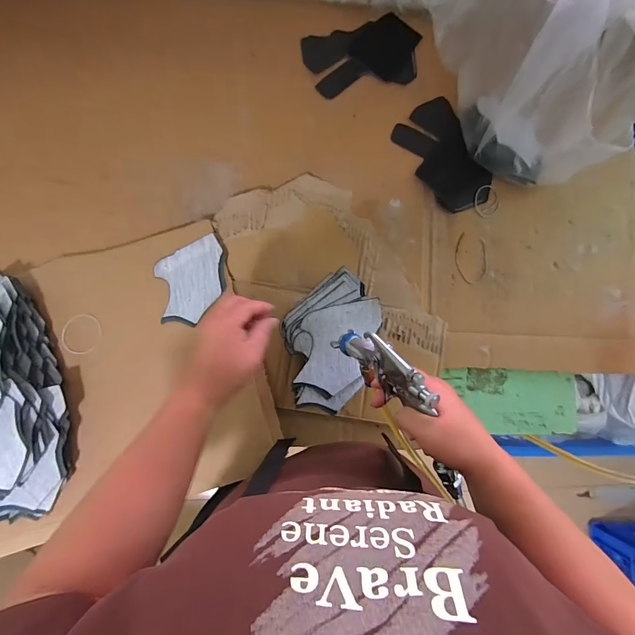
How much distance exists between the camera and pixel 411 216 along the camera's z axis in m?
0.594

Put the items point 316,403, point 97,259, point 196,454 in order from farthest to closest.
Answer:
point 97,259, point 316,403, point 196,454

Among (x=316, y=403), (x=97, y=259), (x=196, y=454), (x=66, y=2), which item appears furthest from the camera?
(x=66, y=2)

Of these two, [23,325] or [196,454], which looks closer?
[196,454]

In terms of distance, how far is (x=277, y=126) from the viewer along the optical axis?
23.67 inches

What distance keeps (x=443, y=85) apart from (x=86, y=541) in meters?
0.774

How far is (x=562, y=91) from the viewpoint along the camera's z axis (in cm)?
51.1

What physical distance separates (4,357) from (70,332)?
8.1cm

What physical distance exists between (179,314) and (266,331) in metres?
0.199

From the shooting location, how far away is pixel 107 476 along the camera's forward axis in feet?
1.097

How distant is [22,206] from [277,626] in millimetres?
665

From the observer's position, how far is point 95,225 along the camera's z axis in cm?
57.8

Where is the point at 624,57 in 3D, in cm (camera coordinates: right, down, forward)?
(46.2, -39.1, 55.1)

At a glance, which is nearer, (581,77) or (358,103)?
(581,77)

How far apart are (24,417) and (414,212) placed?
24.66 inches

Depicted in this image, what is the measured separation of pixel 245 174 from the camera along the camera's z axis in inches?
23.35

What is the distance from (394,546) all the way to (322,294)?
30.3 cm

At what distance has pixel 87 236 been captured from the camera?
57.4 centimetres

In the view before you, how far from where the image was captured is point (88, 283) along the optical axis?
55.1 cm

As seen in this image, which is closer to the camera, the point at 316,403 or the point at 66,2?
the point at 316,403

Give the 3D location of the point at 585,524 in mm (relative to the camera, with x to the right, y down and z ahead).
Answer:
(1007, 778, 1375)

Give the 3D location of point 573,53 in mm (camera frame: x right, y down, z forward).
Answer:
(330, -340, 472)

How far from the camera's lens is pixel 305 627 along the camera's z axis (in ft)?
0.616
